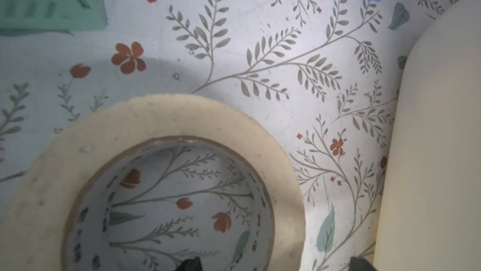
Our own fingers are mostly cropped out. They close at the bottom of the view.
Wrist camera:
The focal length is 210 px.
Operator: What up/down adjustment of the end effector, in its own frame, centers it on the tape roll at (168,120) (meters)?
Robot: Go 0.060 meters up.
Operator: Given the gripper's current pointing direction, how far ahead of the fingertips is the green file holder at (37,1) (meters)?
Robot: 0.038 meters along the approach axis.
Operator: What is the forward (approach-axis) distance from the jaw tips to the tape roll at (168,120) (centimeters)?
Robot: It's 2.0 centimeters.
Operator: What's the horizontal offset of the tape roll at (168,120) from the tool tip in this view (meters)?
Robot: Just about 0.043 meters left.
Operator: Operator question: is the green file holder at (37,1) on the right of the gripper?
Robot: No.
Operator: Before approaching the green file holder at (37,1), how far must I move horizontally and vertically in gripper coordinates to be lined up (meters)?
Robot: You'd move 0.095 meters left and 0.101 meters up.
